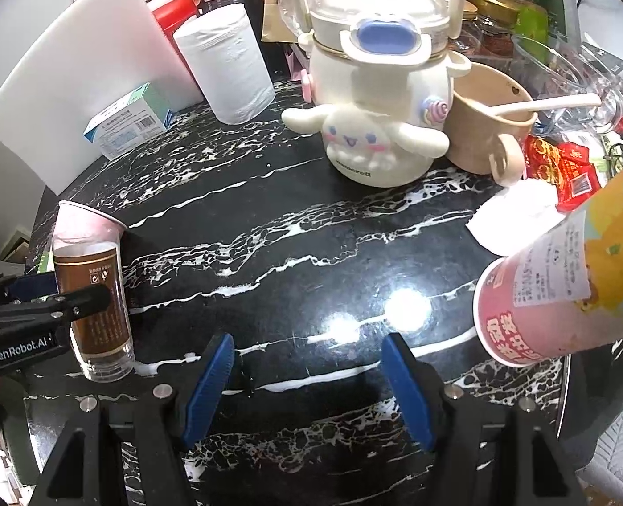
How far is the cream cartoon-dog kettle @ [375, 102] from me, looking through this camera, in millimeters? About 131 millimetres
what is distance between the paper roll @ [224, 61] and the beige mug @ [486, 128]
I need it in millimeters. About 244 millimetres
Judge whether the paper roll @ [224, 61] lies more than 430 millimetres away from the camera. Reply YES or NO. NO
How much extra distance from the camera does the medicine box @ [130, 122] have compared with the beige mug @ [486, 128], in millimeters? About 127 millimetres
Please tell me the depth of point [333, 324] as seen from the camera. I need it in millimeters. About 191 millimetres
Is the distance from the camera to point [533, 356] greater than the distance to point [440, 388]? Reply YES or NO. YES
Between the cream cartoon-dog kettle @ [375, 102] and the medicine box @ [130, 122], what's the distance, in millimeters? About 334 millimetres
